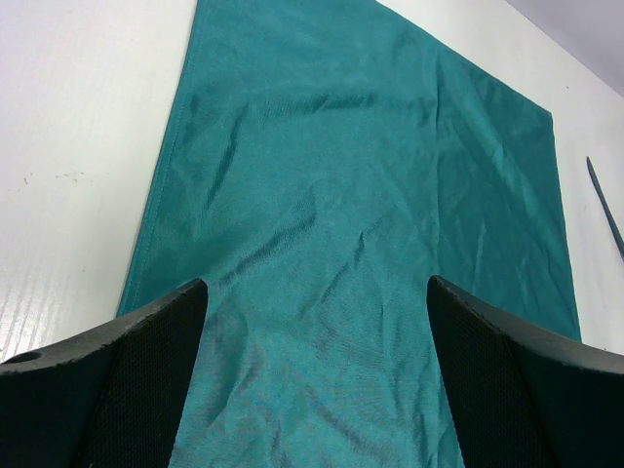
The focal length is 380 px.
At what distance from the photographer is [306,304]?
0.274m

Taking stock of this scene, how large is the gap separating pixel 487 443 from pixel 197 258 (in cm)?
19.2

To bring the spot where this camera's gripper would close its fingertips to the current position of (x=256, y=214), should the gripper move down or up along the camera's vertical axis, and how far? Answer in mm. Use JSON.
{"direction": "up", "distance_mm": 34}

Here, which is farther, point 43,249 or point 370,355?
point 370,355

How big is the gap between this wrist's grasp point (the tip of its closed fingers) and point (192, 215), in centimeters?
12.9

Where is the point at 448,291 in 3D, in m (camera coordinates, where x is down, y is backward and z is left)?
(0.018, -0.126, -0.043)

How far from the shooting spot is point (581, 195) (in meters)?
0.532

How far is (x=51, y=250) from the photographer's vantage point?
0.202m

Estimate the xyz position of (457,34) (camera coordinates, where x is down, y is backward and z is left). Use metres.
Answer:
(-0.242, -0.455, -0.169)

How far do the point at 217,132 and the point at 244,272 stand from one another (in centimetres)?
10.0

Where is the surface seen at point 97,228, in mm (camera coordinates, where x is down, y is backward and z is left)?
(-4, -216, 125)

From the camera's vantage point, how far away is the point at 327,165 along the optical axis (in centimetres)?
31.1

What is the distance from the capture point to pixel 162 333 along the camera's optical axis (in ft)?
0.355

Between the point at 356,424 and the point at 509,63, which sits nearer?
the point at 356,424

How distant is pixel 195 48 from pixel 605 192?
2.009 feet

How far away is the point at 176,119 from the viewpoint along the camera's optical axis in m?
0.255

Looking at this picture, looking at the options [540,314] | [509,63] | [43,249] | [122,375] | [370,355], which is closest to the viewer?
[122,375]

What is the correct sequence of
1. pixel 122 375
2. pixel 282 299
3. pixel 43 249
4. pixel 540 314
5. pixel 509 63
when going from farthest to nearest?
pixel 509 63, pixel 540 314, pixel 282 299, pixel 43 249, pixel 122 375

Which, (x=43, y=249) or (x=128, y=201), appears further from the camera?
(x=128, y=201)

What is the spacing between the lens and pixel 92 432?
76 millimetres

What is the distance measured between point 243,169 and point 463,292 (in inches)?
7.45

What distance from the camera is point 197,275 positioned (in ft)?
0.786

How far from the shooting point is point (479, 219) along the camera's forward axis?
0.397m

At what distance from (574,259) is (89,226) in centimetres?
53.2

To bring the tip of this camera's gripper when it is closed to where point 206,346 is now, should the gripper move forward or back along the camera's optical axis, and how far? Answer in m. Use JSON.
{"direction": "forward", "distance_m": 0.084}

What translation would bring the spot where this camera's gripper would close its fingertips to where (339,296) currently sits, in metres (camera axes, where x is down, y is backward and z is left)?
(0.028, -0.141, -0.019)
